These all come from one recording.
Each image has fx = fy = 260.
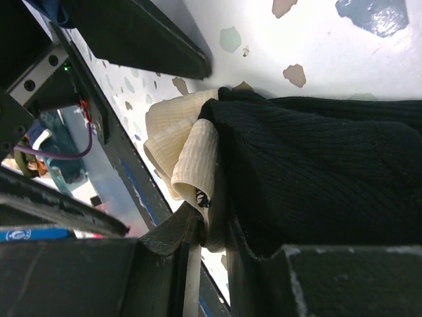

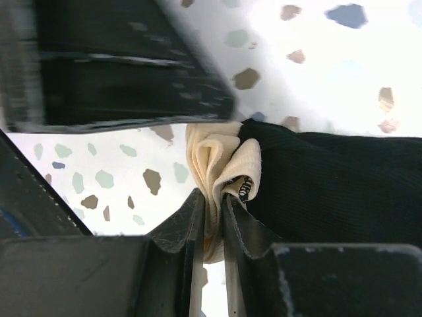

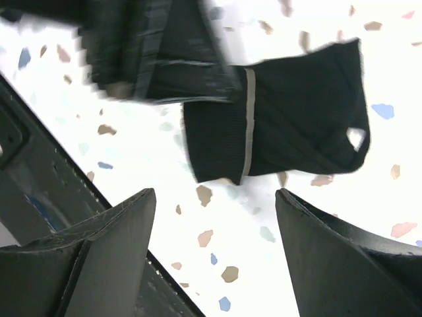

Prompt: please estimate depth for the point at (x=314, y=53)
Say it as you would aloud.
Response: Nineteen centimetres

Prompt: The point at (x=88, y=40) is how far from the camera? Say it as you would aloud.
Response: Eleven centimetres

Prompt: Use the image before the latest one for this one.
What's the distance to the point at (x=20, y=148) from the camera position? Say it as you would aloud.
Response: Twenty-five centimetres

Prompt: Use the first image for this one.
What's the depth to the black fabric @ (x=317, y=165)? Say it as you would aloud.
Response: Eight centimetres

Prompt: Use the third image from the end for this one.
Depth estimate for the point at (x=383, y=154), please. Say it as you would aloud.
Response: Seven centimetres

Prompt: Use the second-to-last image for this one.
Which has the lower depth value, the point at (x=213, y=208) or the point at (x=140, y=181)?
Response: The point at (x=213, y=208)

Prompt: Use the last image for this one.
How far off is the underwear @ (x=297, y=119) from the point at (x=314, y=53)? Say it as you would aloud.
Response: Five centimetres

